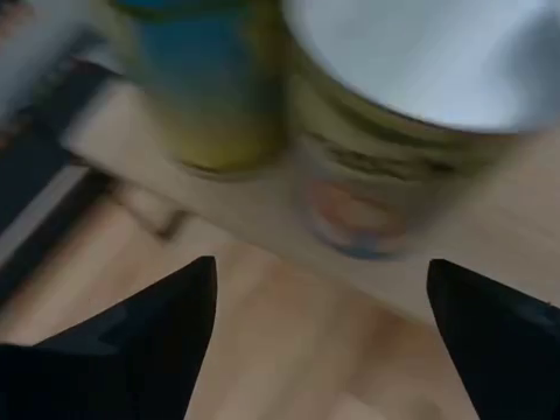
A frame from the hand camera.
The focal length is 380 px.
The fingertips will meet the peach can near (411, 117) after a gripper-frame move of 0.011m to the right, 0.048m up and 0.024m back.
